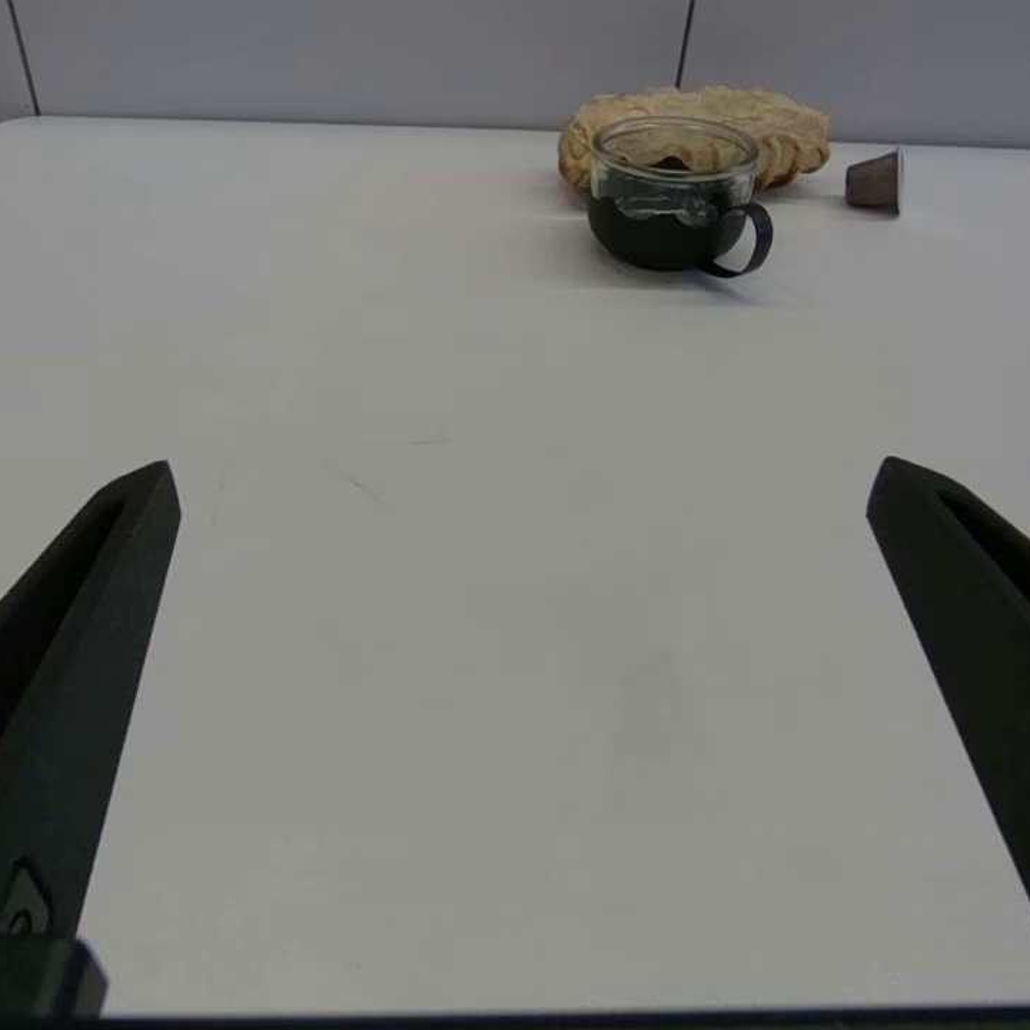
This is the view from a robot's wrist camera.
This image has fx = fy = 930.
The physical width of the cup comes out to 2.8 inches.
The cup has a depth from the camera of 16.2 inches.
